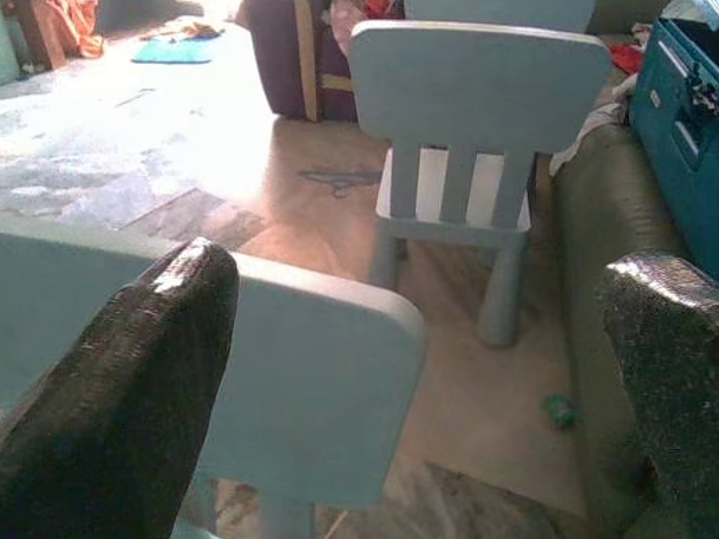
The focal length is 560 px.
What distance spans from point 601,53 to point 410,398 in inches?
25.11

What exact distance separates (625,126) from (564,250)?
264 mm

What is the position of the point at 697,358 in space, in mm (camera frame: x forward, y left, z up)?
(73, -44, -12)

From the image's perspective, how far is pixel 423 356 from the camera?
34.5 centimetres

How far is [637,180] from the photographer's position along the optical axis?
858mm

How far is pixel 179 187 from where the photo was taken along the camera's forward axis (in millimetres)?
1666

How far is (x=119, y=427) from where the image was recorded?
0.203ft

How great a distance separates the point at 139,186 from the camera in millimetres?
1672

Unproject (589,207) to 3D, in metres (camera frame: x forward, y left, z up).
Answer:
(0.910, -0.377, 0.101)

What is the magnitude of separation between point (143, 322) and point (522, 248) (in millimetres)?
1047

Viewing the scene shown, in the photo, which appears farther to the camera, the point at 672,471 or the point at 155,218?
the point at 155,218

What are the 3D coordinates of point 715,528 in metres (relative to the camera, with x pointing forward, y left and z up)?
(0.073, -0.046, -0.033)

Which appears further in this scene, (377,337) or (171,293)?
(377,337)

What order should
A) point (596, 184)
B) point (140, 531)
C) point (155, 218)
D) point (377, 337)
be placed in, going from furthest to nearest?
point (155, 218) → point (596, 184) → point (377, 337) → point (140, 531)

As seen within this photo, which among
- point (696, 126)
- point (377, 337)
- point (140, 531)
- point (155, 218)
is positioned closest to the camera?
point (140, 531)

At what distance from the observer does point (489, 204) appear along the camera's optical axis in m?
1.022

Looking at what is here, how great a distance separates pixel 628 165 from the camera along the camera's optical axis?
0.898 metres

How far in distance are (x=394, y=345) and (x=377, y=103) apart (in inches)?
23.95

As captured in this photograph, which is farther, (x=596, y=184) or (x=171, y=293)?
(x=596, y=184)

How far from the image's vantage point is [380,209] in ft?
3.502

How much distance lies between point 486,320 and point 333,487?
0.821 metres

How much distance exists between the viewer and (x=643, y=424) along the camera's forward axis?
89mm

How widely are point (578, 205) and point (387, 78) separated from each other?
396 millimetres
